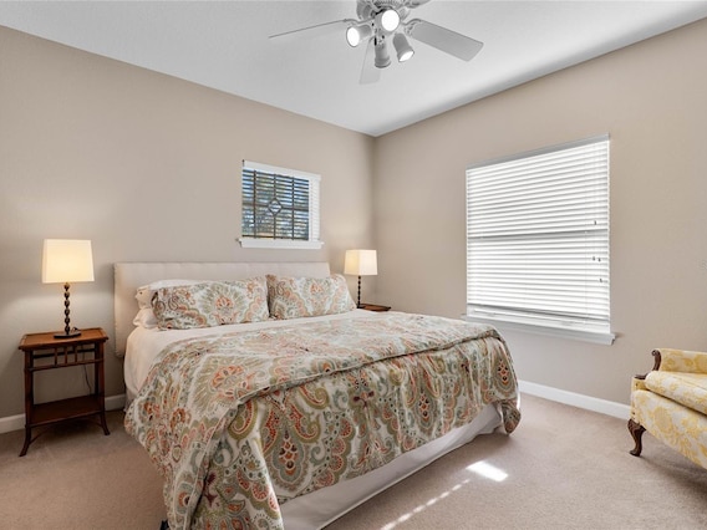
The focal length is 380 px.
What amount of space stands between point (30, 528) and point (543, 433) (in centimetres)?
296

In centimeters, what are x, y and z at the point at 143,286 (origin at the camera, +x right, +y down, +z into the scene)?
(-166, 17, 297)

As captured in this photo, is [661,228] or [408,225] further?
[408,225]

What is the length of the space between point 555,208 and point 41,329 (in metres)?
4.22

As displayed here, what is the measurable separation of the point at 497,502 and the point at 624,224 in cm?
227

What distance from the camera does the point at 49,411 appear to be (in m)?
2.53

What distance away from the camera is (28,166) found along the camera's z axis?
272cm

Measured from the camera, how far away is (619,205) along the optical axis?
2.98 meters

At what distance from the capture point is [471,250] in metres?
3.98

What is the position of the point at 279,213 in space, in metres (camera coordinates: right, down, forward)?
(-0.81, -0.56, 4.13)

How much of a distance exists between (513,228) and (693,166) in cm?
132

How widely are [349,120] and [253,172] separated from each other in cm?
133

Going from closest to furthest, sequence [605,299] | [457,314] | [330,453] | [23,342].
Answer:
[330,453] < [23,342] < [605,299] < [457,314]

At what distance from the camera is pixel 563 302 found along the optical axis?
3283 millimetres

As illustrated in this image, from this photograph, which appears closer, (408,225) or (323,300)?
(323,300)

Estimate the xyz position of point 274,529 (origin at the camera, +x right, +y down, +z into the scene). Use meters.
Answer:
(-0.27, 0.91, 1.30)

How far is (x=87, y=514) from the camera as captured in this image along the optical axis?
70.1 inches

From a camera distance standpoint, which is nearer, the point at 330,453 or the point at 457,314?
the point at 330,453

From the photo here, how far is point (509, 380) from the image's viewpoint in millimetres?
2600

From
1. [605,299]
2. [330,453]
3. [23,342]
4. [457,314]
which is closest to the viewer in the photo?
[330,453]

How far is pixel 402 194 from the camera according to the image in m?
4.65

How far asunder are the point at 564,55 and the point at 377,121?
199cm

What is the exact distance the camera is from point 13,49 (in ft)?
8.76
